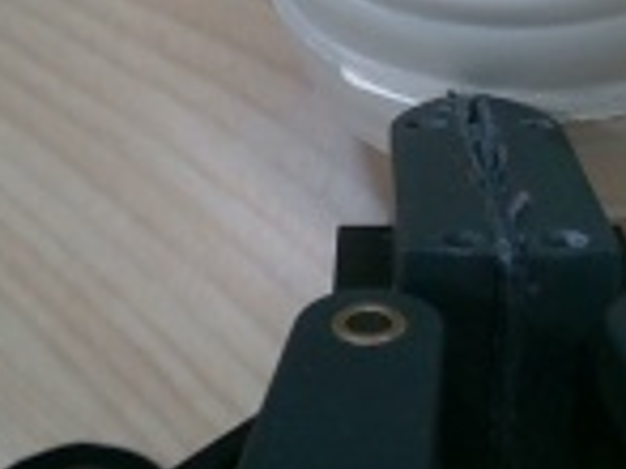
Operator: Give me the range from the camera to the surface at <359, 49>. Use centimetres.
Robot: That's 11.1 cm.
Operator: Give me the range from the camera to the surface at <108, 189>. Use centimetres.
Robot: That's 17.5 cm.
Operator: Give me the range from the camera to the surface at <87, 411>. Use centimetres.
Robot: That's 16.0 cm.
